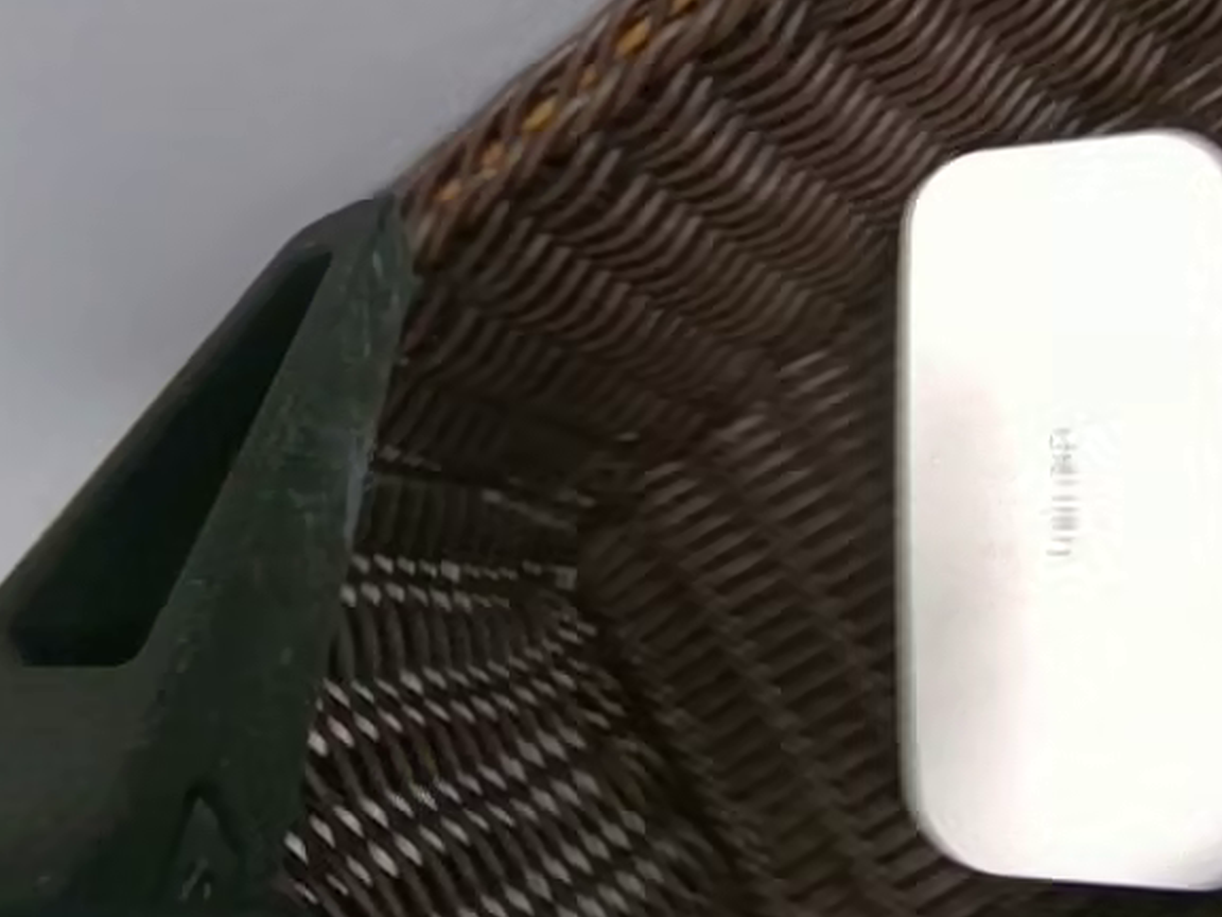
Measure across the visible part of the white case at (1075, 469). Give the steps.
Real size ≈ 13.1 cm
Opposite edges: (1058, 142), (1098, 881)
Size in pixels = √((1098 - 1058)² + (881 - 142)²) = 740 px
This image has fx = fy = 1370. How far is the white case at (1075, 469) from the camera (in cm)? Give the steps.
Depth = focal length × real size / size in pixels = 1370 × 13.1 / 740 = 24.3 cm
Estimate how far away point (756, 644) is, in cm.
29.7
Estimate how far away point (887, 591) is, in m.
0.289
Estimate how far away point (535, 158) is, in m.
0.225
